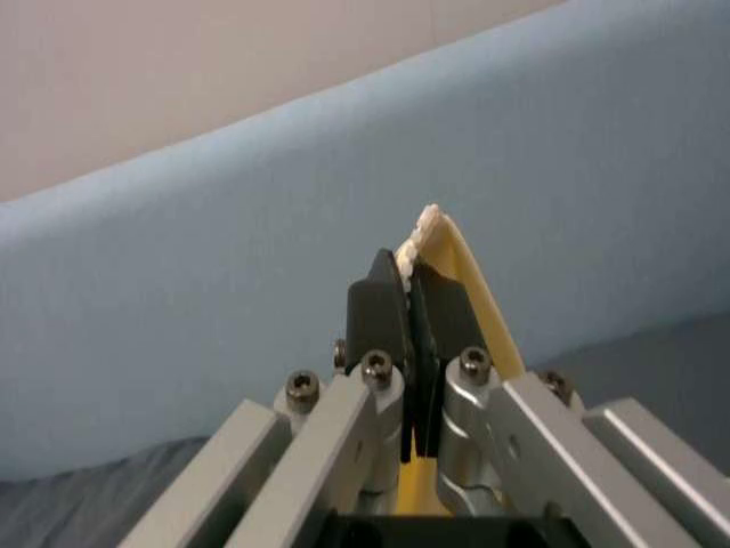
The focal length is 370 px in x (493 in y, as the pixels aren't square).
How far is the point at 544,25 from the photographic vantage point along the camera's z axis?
18.84 inches

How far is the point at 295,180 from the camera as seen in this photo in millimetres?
509

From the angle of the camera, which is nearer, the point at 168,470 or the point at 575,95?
the point at 575,95

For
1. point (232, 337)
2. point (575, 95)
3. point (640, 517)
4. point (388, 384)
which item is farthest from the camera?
point (232, 337)

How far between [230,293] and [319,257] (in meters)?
0.143

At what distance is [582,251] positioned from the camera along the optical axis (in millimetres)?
518

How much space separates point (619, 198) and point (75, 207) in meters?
0.780

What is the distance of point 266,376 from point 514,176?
16.94 inches

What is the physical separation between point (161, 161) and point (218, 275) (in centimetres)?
15.3

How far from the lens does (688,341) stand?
50.8 cm

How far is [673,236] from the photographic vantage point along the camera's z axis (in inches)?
19.98

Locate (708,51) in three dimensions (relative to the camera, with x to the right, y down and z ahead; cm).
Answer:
(42.3, -20.5, 44.8)

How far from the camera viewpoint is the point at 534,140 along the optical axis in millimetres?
482

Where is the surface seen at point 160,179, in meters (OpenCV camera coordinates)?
(-0.292, -0.105, 0.533)

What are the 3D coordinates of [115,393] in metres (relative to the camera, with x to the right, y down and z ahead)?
(-0.409, 0.145, 0.610)

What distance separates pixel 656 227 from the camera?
50.5 cm

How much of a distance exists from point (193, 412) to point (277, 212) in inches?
11.84

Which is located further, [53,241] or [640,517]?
[53,241]

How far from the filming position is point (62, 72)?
0.605 m

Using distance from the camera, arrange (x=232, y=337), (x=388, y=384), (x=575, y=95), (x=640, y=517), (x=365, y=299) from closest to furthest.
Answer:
(x=640, y=517) < (x=388, y=384) < (x=365, y=299) < (x=575, y=95) < (x=232, y=337)

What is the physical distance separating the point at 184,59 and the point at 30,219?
298mm

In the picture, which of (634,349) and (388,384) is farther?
(634,349)

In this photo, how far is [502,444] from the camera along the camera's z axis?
8.1cm
